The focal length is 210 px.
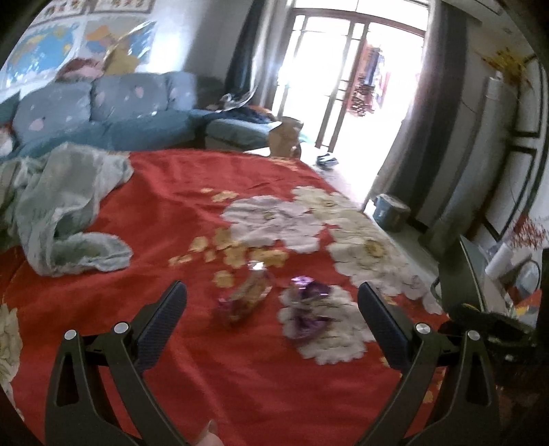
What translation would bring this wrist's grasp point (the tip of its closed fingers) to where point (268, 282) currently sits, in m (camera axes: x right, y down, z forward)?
(-0.005, 0.028, 0.095)

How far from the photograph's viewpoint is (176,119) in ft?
5.53

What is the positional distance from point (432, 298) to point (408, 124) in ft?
6.12

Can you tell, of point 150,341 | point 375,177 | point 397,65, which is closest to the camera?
point 150,341

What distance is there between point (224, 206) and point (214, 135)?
170.3 cm

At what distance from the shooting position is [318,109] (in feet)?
7.27

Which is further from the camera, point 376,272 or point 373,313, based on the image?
point 376,272

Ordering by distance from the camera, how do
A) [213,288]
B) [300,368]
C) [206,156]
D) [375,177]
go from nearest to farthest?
[300,368] → [213,288] → [206,156] → [375,177]

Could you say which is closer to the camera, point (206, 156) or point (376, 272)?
point (376, 272)

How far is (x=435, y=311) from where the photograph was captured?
8.98 inches

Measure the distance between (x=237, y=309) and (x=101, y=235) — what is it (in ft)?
0.64

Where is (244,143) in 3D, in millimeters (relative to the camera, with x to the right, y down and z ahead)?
(-238, -663, 1626)

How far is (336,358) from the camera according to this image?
166 millimetres

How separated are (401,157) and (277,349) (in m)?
2.02

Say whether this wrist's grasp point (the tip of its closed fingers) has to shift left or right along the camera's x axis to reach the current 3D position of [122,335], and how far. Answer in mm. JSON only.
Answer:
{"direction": "left", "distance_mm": 55}

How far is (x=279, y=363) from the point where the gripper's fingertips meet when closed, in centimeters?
9.0

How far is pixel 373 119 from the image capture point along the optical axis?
235.1 cm

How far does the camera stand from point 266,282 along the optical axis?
0.22 m

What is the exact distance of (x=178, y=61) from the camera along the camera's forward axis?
6.634 feet

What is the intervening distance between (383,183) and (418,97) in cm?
94.8

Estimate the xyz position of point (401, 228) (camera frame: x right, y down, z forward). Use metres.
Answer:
(1.170, 0.029, 1.683)

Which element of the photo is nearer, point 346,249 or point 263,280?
point 263,280

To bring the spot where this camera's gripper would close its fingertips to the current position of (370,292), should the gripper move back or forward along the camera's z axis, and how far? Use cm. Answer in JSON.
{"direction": "back", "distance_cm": 3.5}

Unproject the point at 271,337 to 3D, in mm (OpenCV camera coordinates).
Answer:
(-2, 104, 177)

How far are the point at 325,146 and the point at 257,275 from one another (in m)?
2.47

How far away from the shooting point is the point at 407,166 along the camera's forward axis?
5.312 ft

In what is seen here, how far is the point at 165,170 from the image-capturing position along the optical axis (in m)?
0.40
